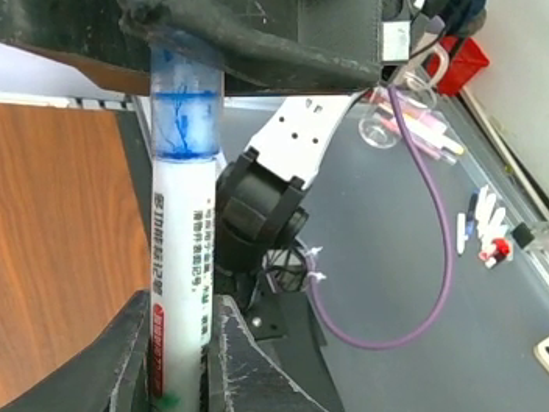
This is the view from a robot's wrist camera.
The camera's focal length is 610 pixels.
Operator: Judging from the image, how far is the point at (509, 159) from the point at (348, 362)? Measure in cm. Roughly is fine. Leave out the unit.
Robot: 230
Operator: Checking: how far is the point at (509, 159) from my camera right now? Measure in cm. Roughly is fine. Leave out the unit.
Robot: 271
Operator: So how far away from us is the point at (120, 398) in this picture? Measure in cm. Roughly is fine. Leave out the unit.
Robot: 8
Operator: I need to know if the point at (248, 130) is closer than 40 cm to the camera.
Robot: no
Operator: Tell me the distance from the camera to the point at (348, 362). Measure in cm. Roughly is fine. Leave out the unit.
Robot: 64
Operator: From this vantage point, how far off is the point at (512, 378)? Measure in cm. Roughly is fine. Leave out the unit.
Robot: 72
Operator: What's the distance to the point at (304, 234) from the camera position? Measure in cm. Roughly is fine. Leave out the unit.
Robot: 74
